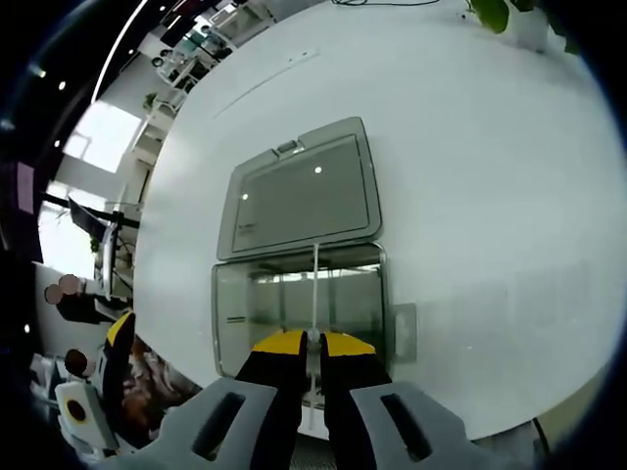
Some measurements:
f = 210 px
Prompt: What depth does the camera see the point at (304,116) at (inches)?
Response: Roughly 9.3 inches from the viewpoint.

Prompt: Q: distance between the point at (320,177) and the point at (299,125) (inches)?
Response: My estimate is 4.6 inches.

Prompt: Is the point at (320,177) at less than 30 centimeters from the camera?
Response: yes

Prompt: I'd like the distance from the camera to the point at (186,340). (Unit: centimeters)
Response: Roughly 27.0 centimeters from the viewpoint.

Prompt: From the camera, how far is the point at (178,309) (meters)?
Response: Around 0.295 meters.

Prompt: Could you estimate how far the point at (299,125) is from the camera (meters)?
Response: 0.235 meters, roughly.

